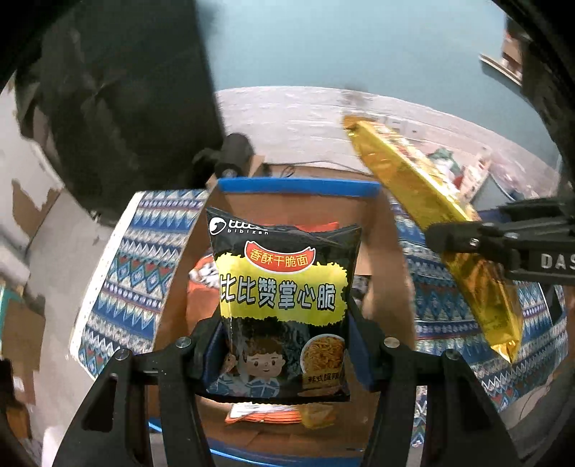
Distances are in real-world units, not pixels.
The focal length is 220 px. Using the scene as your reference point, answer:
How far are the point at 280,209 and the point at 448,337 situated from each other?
316 mm

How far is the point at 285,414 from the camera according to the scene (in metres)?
0.184

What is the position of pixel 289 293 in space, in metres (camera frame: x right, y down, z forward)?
(0.002, 0.023, 0.096)

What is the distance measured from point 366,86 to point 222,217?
797mm

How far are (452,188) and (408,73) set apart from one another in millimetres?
745

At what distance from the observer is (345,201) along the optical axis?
283 millimetres

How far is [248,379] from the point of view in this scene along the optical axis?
3.28 inches

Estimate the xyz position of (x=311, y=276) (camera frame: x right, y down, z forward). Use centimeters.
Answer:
(1.2, 1.6, 10.1)

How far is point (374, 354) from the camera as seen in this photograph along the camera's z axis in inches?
2.82

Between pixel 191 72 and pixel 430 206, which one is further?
pixel 191 72

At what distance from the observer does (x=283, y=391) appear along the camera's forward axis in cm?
8.4

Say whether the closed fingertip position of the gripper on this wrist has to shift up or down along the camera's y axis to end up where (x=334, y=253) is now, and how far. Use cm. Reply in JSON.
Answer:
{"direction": "up", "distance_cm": 2.9}

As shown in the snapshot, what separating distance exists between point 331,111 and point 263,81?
0.279 m

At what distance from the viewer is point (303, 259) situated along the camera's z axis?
0.336ft

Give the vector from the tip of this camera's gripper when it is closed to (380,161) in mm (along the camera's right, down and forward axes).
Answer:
(66, -91, 6)

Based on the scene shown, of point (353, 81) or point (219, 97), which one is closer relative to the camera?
point (353, 81)

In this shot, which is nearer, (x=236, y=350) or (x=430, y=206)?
(x=236, y=350)

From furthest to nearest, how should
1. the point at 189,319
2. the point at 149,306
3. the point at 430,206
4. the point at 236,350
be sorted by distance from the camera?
the point at 149,306 > the point at 189,319 > the point at 430,206 > the point at 236,350

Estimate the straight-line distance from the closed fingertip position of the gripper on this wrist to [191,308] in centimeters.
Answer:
11.9

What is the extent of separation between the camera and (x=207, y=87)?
2.081ft

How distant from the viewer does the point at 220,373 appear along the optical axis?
0.269 feet

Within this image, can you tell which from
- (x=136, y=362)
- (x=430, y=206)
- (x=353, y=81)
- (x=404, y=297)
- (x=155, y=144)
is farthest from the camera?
(x=353, y=81)

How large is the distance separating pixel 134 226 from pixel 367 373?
48.1 centimetres

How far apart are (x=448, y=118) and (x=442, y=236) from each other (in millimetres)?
865

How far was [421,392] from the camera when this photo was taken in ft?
0.616

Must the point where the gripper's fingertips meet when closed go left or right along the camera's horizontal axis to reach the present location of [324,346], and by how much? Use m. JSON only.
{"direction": "right", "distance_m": 0.017}

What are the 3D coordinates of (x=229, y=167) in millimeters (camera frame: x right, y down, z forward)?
(-209, -272, 757)
